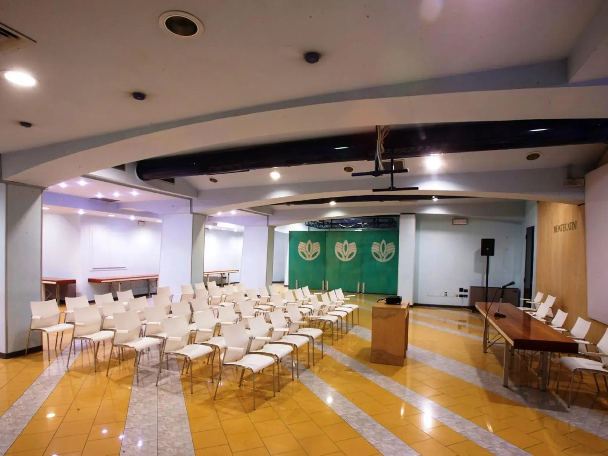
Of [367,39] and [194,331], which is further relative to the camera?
[194,331]

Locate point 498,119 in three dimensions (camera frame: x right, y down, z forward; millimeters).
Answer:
(1756, -979, 3097)

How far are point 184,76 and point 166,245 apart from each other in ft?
23.4

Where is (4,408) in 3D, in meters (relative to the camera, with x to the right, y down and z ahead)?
(-3.21, 1.94, 3.62)

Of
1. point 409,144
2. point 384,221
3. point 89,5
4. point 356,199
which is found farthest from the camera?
point 384,221

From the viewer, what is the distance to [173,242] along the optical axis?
29.7 feet

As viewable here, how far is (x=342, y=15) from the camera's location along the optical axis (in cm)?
205

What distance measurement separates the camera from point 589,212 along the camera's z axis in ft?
19.2

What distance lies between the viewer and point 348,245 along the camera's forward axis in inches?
570

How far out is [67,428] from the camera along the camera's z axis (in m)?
3.27

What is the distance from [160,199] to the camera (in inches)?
357

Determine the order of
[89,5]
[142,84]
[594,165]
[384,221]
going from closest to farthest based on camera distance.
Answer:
[89,5] → [142,84] → [594,165] → [384,221]

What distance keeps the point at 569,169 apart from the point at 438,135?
11.3ft

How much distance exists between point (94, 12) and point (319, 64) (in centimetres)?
147

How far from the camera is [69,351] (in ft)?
16.7

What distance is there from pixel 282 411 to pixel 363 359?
230cm

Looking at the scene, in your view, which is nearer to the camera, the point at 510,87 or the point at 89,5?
the point at 89,5

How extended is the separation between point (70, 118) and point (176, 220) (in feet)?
18.2

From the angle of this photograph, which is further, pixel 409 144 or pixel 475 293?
pixel 475 293

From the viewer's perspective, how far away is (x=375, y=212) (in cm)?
1139

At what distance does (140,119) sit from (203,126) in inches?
27.2

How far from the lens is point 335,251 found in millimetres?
14756

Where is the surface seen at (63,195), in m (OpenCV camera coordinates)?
(-6.15, -0.82, 8.63)
